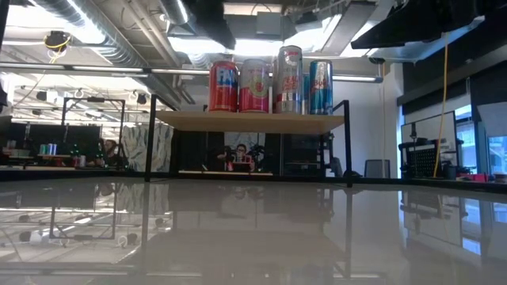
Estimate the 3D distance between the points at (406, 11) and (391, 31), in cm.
2.3
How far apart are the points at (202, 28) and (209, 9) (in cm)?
13.0
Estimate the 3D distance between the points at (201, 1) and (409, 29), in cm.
35.8
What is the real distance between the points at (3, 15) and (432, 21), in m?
0.616
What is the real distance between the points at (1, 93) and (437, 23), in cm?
61.7
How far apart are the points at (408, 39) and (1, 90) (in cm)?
59.1
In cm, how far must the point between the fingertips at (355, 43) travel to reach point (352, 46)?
3.5
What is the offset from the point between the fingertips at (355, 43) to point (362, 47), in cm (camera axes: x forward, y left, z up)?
3.0, -2.2, 0.4
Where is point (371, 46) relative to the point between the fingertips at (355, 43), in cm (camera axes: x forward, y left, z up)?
2.7, -3.5, 0.6
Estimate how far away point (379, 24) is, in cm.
30.3
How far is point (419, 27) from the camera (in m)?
0.287
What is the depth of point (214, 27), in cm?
52.9
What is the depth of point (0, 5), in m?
0.405
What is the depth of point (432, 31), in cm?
27.2
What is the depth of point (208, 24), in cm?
52.4
